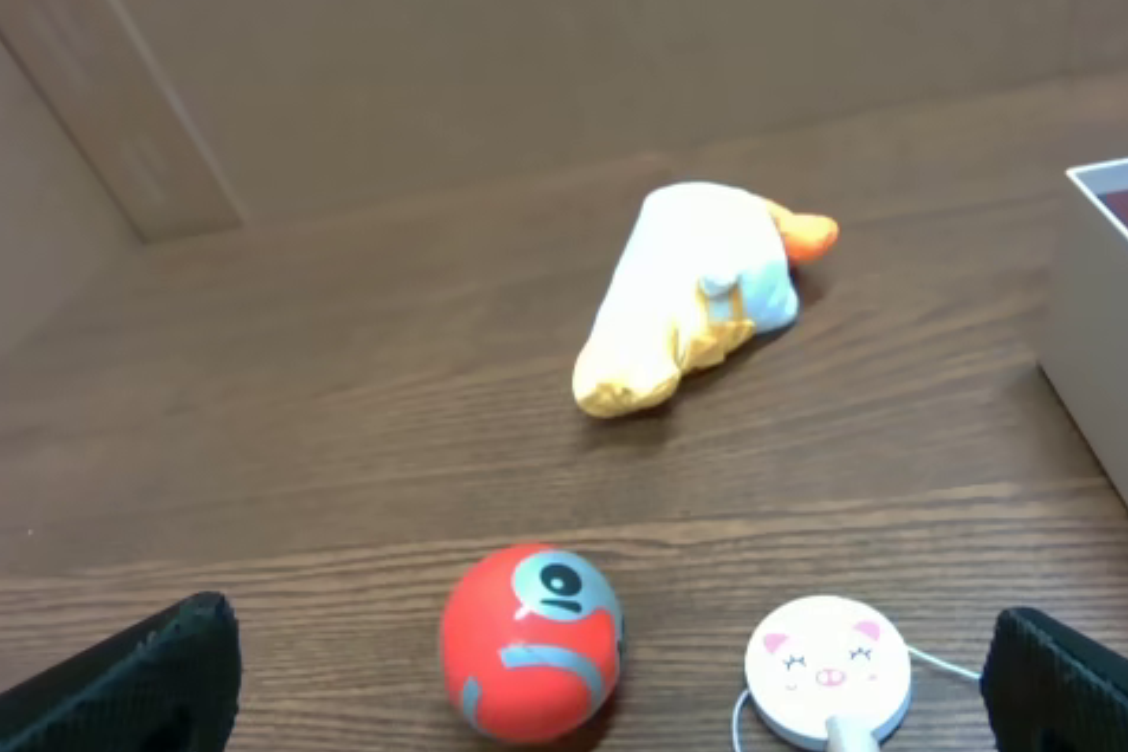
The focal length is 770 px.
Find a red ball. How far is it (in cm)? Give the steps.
Pixel: (533, 642)
Edges: (438, 644), (620, 644)
Span in the image = 620 - 438 = 182 px
Actual span: about 5.5 cm
Depth = focal length * actual span / span in the image = 770 * 5.5 / 182 = 23.3 cm
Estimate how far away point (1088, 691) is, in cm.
7.5
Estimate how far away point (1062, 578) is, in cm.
25.3
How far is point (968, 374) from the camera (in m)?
0.336
